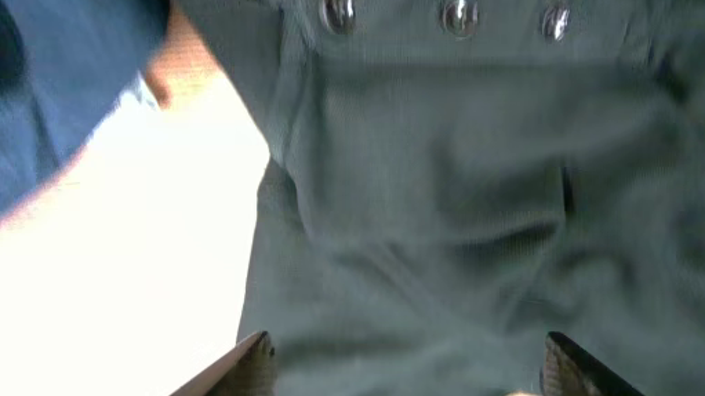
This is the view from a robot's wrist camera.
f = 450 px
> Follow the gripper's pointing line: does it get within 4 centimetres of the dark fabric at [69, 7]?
No.
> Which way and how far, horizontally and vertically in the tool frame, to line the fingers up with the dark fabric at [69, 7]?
Move 8.9 centimetres left and 6.5 centimetres up.
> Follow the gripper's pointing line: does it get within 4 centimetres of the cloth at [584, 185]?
No.
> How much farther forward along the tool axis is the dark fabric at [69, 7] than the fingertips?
I'd say 5.6 centimetres.
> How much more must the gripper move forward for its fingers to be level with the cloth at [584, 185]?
11.4 centimetres from the fingertips.
